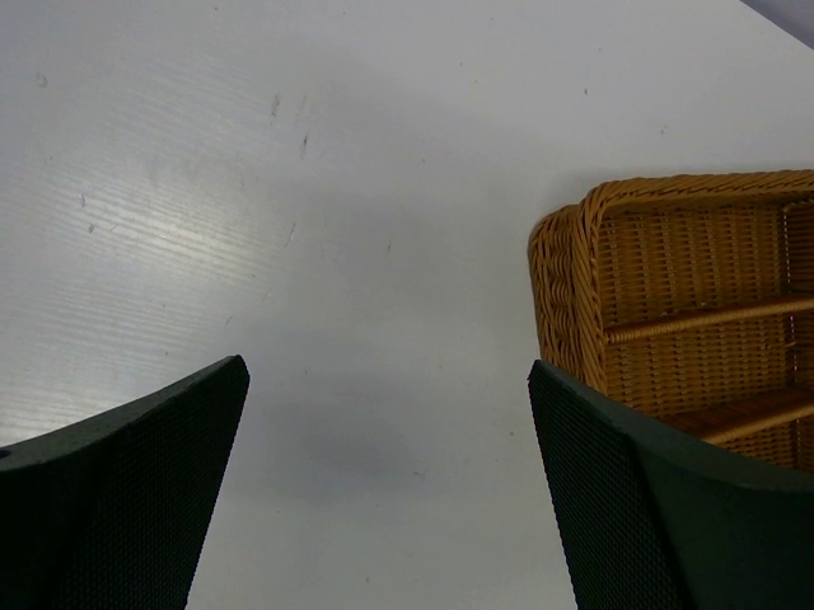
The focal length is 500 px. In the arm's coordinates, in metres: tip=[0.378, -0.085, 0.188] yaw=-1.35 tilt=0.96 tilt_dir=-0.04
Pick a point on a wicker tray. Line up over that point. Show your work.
Wicker tray: pixel (674, 282)
Spot straight below the gripper: (302, 343)
Offset right in the picture ~ 0.299 m
Offset up in the picture ~ 0.049 m
Picture right, in the arm's axes = (cos(yaw), sin(yaw)) = (cos(-1.35), sin(-1.35)) = (0.219, -0.976)
Picture up, in the arm's axes = (-sin(yaw), cos(yaw)) = (0.976, 0.219)
Move = offset right * picture right + offset up * picture up = 0.299 * (0.219, -0.976) + 0.049 * (0.976, 0.219) = (0.113, -0.281) m
Goal = tip + move = (0.378, -0.085) + (0.113, -0.281) = (0.491, -0.366) m
Distance to move = sqrt(0.113**2 + (-0.281)**2) = 0.303 m
Lined up to begin with (within 0.02 m)? 0.303 >= 0.02, so no
